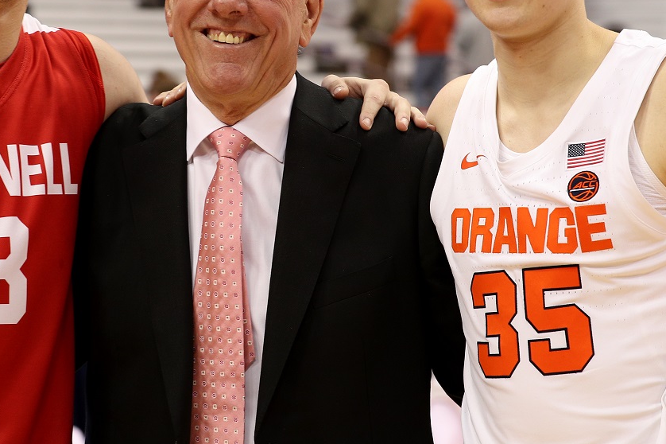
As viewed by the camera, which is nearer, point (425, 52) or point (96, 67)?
point (96, 67)

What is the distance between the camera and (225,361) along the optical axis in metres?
2.50

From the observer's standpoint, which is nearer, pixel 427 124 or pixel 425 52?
pixel 427 124

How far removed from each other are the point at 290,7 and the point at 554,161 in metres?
0.67

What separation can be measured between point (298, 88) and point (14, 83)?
633mm

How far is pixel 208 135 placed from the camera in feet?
8.75

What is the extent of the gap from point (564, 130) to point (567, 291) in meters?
0.31

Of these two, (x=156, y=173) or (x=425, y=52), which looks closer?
(x=156, y=173)

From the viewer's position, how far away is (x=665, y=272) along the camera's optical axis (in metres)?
2.33

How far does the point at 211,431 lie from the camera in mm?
2507

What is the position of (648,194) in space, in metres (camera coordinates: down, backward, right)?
(-0.05, -2.31, 0.58)

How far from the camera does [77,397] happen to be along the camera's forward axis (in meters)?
5.21

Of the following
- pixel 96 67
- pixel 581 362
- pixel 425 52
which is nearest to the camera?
pixel 581 362

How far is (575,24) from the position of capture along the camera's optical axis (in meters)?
2.46

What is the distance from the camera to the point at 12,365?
8.23ft

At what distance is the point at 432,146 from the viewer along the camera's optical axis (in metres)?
2.69

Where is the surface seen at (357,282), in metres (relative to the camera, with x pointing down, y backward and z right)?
(0.13, -2.55, 0.05)

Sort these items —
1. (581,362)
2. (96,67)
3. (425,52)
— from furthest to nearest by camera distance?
(425,52), (96,67), (581,362)

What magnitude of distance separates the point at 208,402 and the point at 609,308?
2.68 ft

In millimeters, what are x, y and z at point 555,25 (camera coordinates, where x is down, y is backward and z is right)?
(-390, -2452, 442)

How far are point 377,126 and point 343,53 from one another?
13.0m

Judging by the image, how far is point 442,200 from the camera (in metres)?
2.53

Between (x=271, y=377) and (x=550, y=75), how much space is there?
32.5 inches
